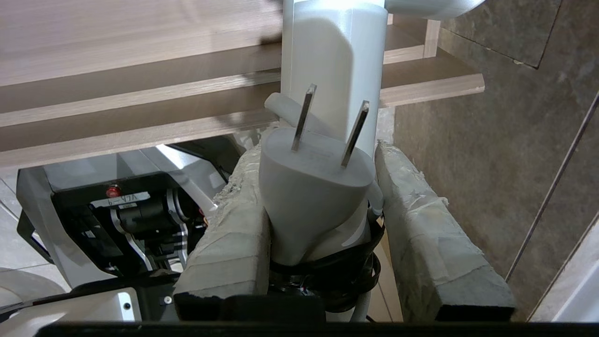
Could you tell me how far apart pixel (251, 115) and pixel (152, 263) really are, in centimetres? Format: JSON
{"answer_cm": 67.4}
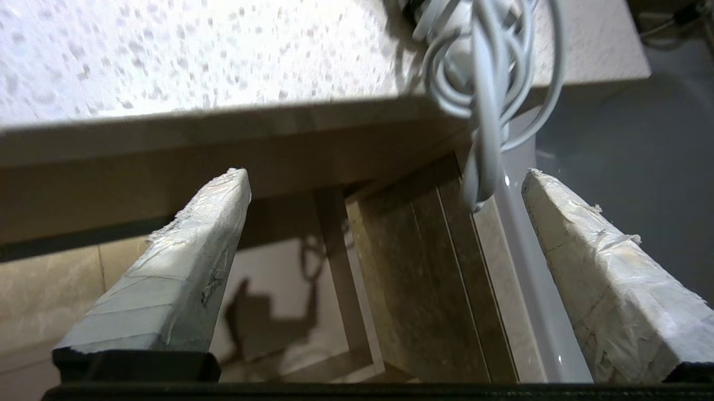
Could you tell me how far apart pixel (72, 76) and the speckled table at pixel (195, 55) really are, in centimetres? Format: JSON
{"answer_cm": 4.0}
